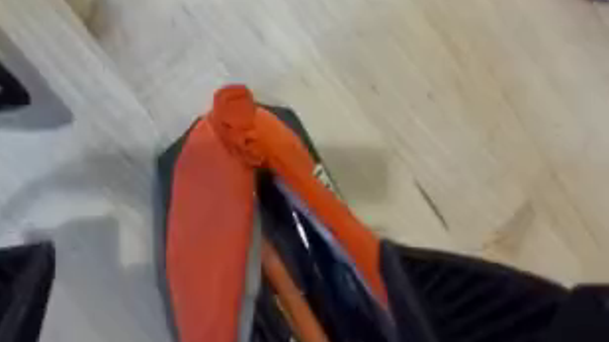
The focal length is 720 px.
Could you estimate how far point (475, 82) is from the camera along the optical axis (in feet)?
1.34

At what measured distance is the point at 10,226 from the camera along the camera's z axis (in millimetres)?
353

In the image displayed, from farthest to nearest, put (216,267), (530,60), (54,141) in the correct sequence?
1. (530,60)
2. (54,141)
3. (216,267)

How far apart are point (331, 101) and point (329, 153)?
2.7cm

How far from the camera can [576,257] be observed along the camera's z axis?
16.63 inches

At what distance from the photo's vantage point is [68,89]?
0.36m

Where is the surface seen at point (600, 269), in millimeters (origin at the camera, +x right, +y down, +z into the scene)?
(162, 55, 426)

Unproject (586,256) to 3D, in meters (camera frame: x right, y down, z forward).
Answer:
(0.154, 0.048, 0.424)

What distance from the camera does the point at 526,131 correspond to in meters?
0.41

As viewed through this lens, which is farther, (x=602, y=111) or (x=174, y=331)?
(x=602, y=111)

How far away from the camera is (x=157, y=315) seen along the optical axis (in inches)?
14.59

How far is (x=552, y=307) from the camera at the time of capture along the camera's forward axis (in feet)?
0.49

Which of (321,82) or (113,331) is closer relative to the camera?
(113,331)

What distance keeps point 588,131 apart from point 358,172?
0.430 feet

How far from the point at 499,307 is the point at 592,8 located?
12.54 inches

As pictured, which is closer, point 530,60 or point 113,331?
point 113,331

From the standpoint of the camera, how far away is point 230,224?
0.29 meters

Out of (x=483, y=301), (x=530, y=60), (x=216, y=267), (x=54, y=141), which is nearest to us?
(x=483, y=301)

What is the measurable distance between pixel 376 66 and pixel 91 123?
153 mm

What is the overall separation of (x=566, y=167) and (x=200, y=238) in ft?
0.72

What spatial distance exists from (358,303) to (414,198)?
0.251ft

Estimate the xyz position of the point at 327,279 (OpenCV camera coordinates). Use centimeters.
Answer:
(1.0, 5.2, 34.7)

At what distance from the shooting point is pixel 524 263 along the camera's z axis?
416 mm
